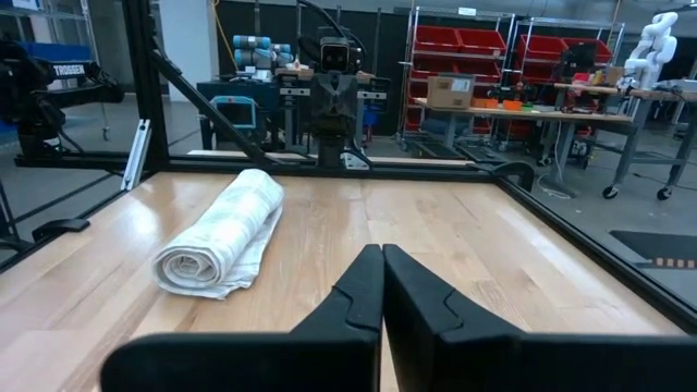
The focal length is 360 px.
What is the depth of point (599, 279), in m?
0.442
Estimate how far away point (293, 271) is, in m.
0.424
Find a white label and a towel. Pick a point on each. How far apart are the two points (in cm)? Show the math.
White label: pixel (461, 83), depth ≈ 280.7 cm
Towel: pixel (207, 262), depth ≈ 36.1 cm
Offset across the image ≈ 142.7 cm
Depth offset = 280.7 − 36.1 = 244.6 cm
Straight-line distance = √(offset across the image² + depth offset²) = √(142.7² + 244.6²) = 283.2 cm
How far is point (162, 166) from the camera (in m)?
0.736
